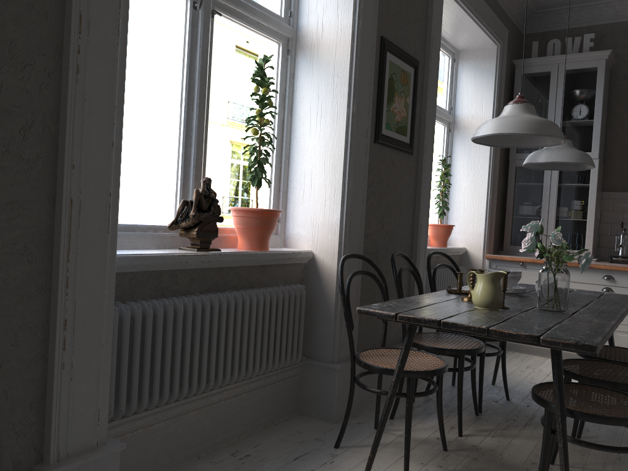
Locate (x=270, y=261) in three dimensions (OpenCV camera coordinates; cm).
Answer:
(-33, 13, 271)

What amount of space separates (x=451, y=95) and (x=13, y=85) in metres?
4.29

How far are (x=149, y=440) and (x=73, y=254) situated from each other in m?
0.95

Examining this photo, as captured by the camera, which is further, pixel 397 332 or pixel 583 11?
pixel 583 11

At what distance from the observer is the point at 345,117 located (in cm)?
288

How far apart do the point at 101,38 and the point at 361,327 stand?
2.09 meters

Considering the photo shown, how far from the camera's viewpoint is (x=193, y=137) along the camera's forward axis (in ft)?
8.19

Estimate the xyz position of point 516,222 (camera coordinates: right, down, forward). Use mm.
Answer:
(1749, -129, 5299)

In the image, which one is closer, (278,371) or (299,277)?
(278,371)

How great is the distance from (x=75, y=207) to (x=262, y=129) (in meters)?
1.21

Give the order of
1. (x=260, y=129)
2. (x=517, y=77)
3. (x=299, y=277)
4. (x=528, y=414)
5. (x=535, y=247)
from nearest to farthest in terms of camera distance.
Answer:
(x=535, y=247)
(x=260, y=129)
(x=299, y=277)
(x=528, y=414)
(x=517, y=77)

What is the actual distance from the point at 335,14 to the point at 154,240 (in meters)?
1.55

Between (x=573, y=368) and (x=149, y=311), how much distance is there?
1.95 m

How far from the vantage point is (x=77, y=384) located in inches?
64.8

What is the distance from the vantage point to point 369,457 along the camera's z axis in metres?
2.25

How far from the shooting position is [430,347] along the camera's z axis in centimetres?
286

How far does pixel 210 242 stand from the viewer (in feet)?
7.94

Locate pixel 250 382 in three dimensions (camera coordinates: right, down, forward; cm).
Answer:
(-42, 72, 263)

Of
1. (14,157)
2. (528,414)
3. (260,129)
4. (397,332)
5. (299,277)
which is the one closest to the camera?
(14,157)

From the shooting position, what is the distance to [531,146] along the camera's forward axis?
2.43m

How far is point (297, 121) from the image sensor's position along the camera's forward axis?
10.0ft

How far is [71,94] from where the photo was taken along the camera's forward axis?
5.13ft

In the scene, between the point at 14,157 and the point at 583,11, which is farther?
the point at 583,11
